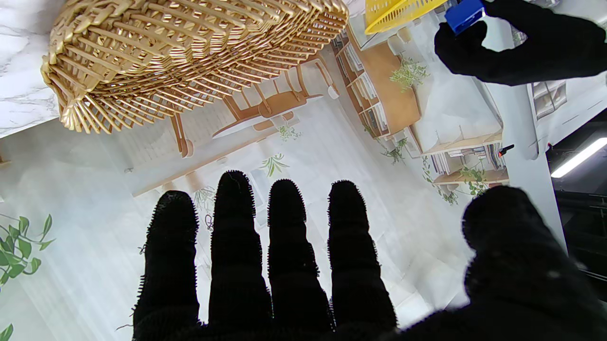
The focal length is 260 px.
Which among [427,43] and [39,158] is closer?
[39,158]

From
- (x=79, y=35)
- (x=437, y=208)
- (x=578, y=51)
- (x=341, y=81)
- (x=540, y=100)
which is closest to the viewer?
(x=79, y=35)

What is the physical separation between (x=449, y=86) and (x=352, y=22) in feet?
1.60

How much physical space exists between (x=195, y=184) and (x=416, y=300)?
0.83 meters

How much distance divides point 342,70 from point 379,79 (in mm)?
157

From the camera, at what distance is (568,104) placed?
2.01 m

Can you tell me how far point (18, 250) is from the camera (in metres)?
0.52

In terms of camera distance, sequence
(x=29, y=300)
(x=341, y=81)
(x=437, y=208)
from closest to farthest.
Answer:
(x=29, y=300)
(x=341, y=81)
(x=437, y=208)

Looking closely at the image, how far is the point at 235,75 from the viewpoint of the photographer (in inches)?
15.23

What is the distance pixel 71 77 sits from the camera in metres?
0.18

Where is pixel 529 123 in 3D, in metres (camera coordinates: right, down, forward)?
(1.636, -0.353, 1.802)

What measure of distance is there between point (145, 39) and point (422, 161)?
1.12 meters

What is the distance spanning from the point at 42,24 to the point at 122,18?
0.09m

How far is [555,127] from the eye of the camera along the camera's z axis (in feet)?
6.40

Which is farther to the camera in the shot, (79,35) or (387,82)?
(387,82)

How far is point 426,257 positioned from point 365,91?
2.183 ft

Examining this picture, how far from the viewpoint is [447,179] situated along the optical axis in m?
1.14

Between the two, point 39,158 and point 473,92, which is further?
point 473,92

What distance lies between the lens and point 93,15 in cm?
17.1

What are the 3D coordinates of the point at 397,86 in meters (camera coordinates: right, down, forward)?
(0.399, -0.345, 1.026)

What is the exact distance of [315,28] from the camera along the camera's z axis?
331mm

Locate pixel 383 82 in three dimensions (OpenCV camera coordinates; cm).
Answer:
(34.2, -35.7, 101.7)

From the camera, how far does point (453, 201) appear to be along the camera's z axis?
3.729 ft
